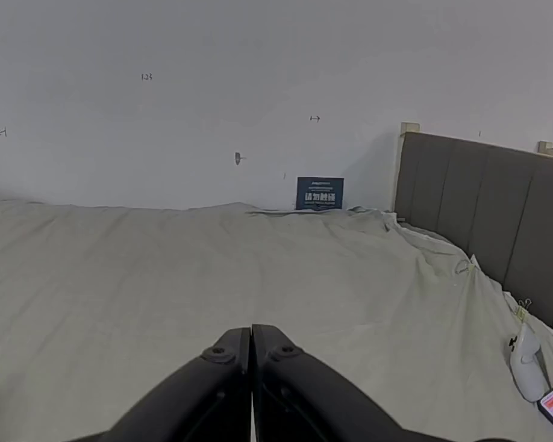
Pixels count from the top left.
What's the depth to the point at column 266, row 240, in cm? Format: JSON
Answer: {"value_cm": 90.7}
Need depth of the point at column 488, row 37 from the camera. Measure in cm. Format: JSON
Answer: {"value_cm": 114.6}
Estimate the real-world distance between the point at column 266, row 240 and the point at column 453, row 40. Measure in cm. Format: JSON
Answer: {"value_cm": 110.1}
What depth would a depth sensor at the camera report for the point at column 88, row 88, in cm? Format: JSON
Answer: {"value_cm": 105.6}
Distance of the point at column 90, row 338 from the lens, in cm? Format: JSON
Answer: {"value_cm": 46.2}
